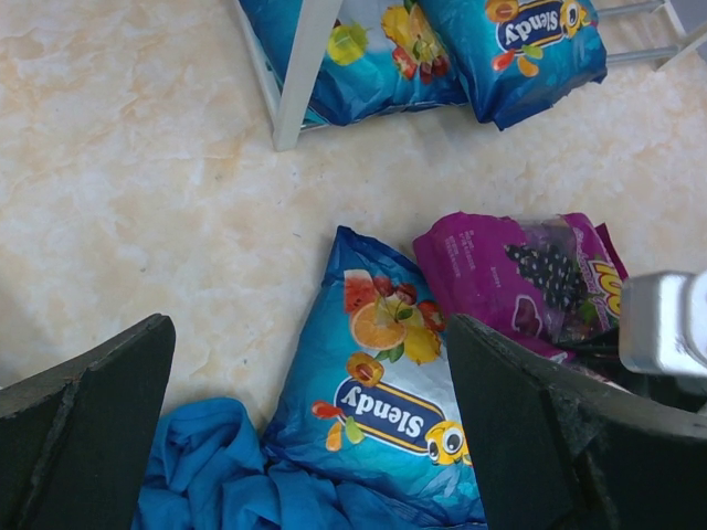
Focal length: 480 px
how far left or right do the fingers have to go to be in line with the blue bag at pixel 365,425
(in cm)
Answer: That's 3.9 cm right.
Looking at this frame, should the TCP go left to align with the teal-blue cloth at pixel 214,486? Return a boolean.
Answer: true
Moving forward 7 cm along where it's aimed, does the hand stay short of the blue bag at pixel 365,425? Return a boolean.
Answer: false
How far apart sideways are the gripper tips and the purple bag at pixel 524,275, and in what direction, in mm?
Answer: For the purple bag at pixel 524,275: 160 mm right.
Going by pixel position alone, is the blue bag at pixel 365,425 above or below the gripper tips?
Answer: In the picture, the blue bag at pixel 365,425 is below the gripper tips.
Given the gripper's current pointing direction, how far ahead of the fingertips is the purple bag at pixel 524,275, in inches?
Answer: Around 5.6 in to go.
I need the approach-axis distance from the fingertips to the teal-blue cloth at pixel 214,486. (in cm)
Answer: Roughly 1.2 cm.
